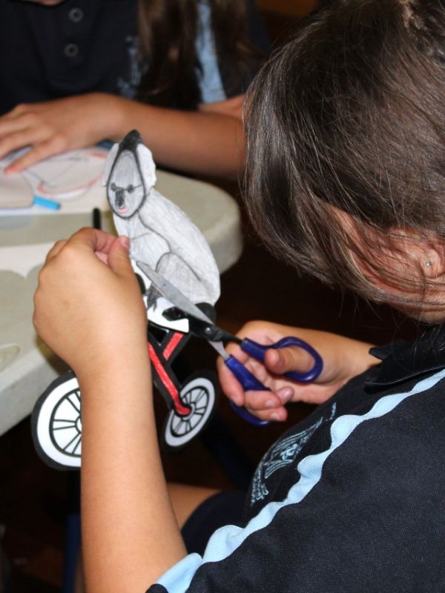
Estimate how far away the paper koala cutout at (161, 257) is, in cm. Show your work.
Edge pixels: (142, 137), (48, 464)
Actual span ≈ 27.1 cm
Apparent span = √((142 - 48)² + (464 - 137)²) = 340 px
Focal length ≈ 860 px
Distance from the camera = focal length · actual span / apparent span = 860 · 27.1 / 340 = 68.5 cm
